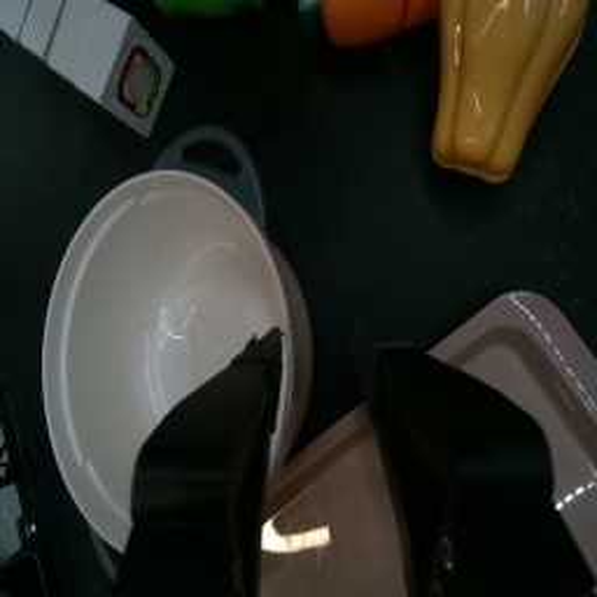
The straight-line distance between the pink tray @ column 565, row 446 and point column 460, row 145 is 10.2 cm.
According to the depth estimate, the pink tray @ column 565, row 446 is 14.9 cm from the camera.
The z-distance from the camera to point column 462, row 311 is 16.6 cm.
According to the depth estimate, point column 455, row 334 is 15.6 cm from the camera.
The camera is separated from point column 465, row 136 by 14.2 cm.
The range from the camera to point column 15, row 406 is 23.8 cm.
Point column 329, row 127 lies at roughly 18.7 cm from the camera.
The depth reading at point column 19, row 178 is 24.5 cm.
